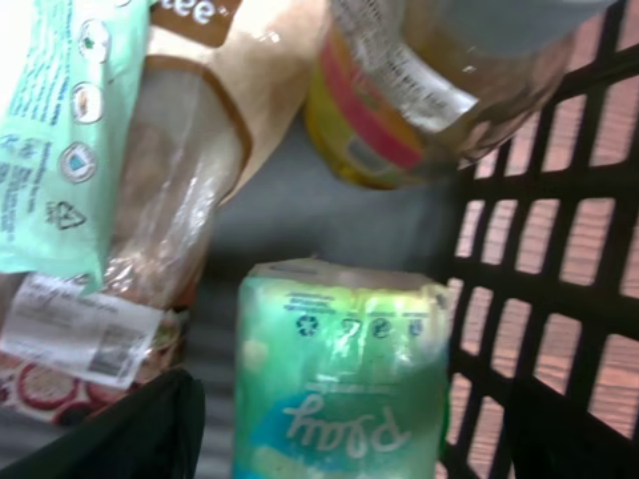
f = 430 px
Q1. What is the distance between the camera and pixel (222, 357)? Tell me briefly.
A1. It's 20.9 centimetres away.

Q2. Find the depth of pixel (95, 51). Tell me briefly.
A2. 13.8 centimetres or so.

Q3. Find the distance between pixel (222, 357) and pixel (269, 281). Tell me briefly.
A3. The distance is about 12.5 centimetres.

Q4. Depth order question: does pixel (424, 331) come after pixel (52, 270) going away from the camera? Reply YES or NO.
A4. NO

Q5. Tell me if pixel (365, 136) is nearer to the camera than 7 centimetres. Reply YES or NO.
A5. NO

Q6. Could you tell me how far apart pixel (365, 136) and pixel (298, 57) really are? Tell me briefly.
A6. The distance is about 8.4 centimetres.

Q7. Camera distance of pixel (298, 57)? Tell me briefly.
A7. Close to 18.9 centimetres.

